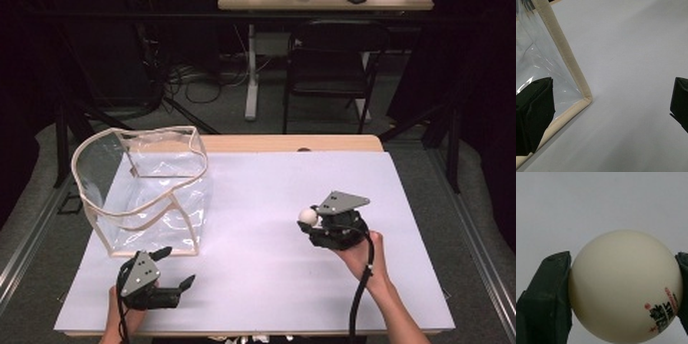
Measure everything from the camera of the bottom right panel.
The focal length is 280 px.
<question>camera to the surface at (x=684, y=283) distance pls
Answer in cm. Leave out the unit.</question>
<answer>8.9</answer>
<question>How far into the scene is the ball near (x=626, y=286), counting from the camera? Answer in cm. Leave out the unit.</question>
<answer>7.9</answer>
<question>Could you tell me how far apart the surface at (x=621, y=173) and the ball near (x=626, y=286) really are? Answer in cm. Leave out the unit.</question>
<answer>27.7</answer>
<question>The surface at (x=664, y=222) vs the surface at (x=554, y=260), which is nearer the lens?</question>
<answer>surface at (x=554, y=260)</answer>
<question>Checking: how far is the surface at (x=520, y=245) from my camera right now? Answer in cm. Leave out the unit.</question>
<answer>25.2</answer>
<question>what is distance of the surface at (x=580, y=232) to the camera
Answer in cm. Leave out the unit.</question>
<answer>27.1</answer>
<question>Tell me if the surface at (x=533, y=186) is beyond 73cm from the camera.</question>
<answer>no</answer>
